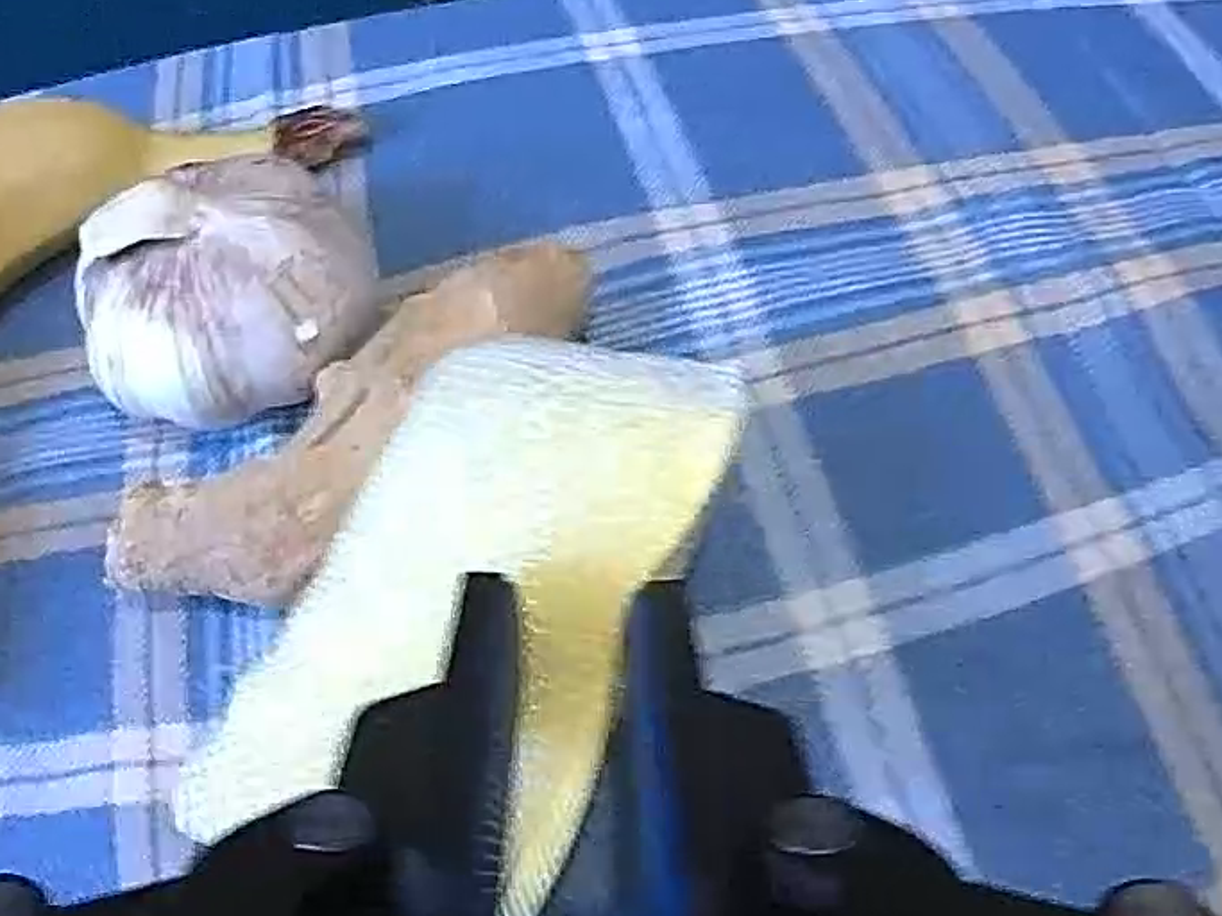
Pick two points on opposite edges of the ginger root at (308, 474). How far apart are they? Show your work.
Real span: about 9.0 cm
Edge pixels: (148, 591), (590, 269)
Apparent span = sqrt((590 - 148)^2 + (591 - 269)^2) = 547 px
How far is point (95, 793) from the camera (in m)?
0.144
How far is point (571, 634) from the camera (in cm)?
12.2
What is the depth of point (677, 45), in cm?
25.9
